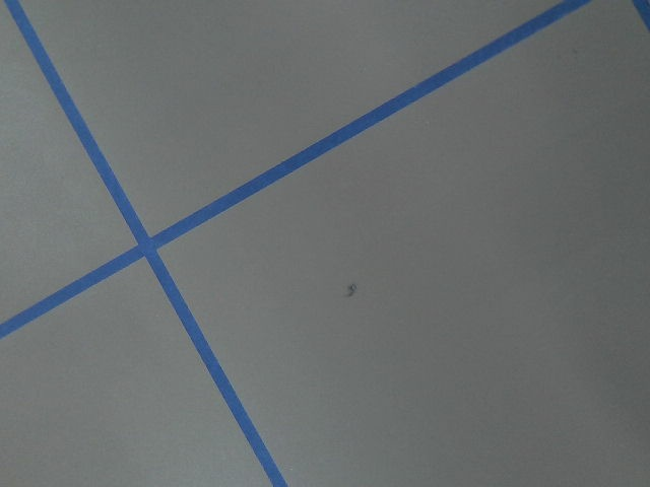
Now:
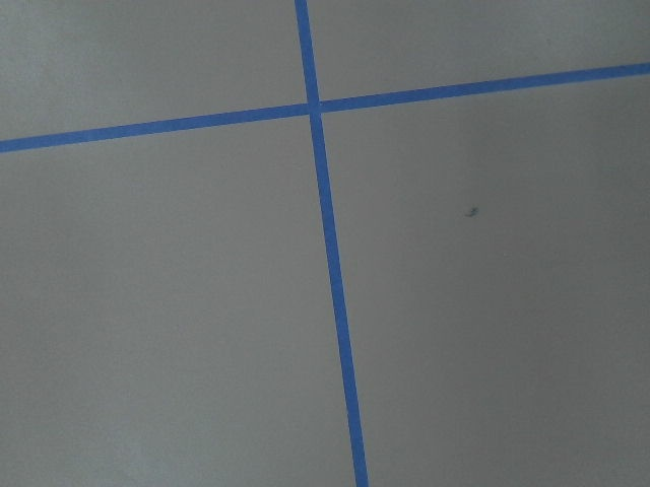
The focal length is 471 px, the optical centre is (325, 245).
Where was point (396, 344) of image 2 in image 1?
[327, 455]
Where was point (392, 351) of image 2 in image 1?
[326, 464]
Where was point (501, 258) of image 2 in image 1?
[400, 326]
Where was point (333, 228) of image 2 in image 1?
[216, 363]
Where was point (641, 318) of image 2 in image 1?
[576, 331]
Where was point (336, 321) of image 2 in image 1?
[257, 454]
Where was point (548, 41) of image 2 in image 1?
[362, 72]
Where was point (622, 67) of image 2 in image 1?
[454, 67]
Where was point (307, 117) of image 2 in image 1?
[143, 259]
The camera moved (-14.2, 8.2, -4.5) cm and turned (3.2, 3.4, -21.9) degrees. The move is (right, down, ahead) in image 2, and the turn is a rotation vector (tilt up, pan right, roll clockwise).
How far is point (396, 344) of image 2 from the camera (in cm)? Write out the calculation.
Match in image 1: (327, 455)
Lens distortion: small
Without the rotation = (327, 455) rotated by (-3.2, -3.4, 21.9) degrees = (213, 468)
Parallax in x = 213 - 396 = -183 px
Pixels from centre = 213 - 325 = -112 px
Depth = (focal length * move right - pixels from centre * move ahead) / parallax = (471 * (-14.2) - (-112) * (-4.5)) / (-183) = (-6688.2 - 504) / (-183) = -7192.2 / (-183) = 39.3 cm
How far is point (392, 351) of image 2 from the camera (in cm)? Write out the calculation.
Match in image 1: (326, 464)
Lens distortion: small
Without the rotation = (326, 464) rotated by (-3.2, -3.4, 21.9) degrees = (209, 476)
Parallax in x = 209 - 392 = -183 px
Pixels from centre = 209 - 325 = -116 px
Depth = (focal length * move right - pixels from centre * move ahead) / parallax = (471 * (-14.2) - (-116) * (-4.5)) / (-183) = (-6688.2 - 522) / (-183) = -7210.2 / (-183) = 39.4 cm
